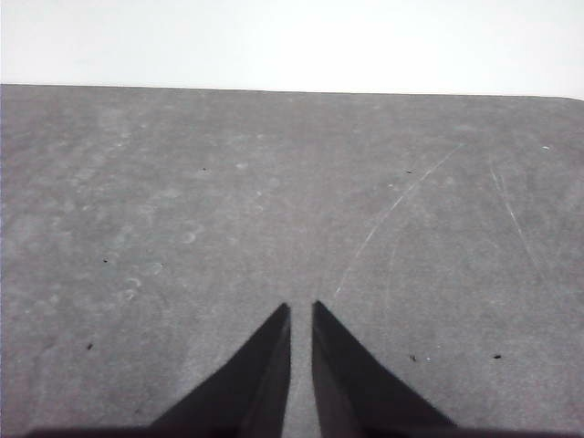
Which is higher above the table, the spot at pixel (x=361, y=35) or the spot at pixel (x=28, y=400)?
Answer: the spot at pixel (x=361, y=35)
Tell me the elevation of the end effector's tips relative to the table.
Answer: 4.5 inches
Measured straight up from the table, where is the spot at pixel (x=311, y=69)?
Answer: 1.5 inches
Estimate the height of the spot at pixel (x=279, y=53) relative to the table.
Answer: 2.4 inches
